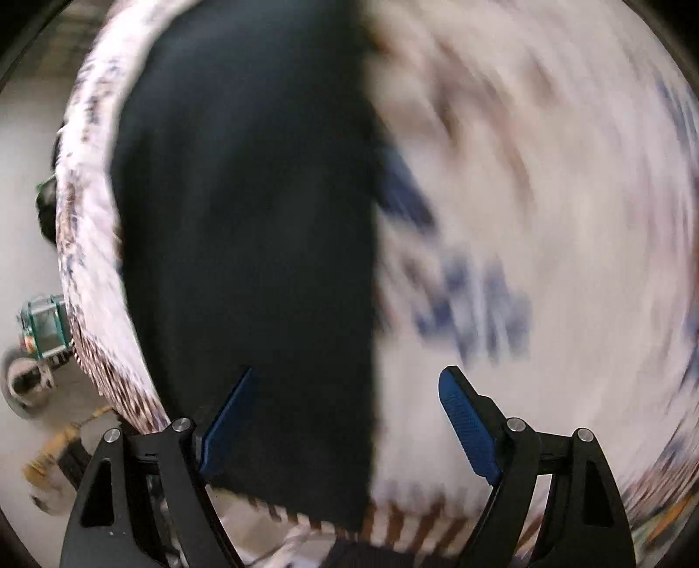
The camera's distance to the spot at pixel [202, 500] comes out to 3.7 cm.
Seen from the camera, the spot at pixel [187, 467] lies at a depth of 4.6 cm.
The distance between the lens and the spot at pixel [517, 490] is 3.7 cm.
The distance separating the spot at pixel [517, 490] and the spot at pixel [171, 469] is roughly 7.9 cm.
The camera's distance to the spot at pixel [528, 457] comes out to 4.7 cm.
